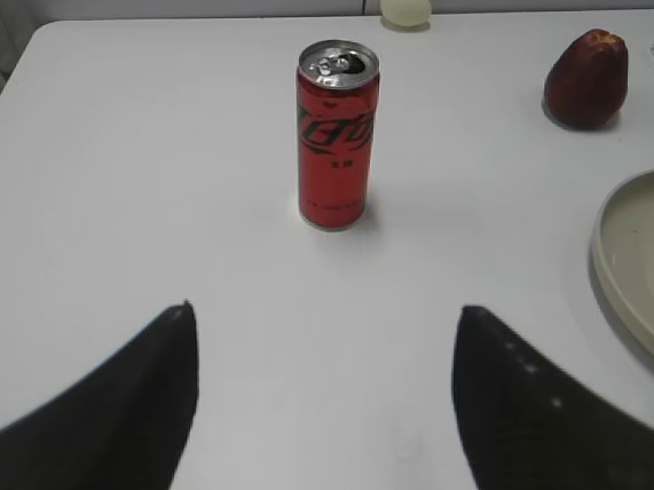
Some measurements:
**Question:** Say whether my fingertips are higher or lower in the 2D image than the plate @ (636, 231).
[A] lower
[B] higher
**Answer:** A

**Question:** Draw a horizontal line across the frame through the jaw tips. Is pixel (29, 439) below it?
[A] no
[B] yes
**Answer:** B

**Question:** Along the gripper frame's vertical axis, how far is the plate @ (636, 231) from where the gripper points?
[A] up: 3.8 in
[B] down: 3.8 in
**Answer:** B

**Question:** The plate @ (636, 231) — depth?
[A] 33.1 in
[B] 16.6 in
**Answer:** B

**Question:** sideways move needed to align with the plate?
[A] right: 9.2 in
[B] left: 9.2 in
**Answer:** A

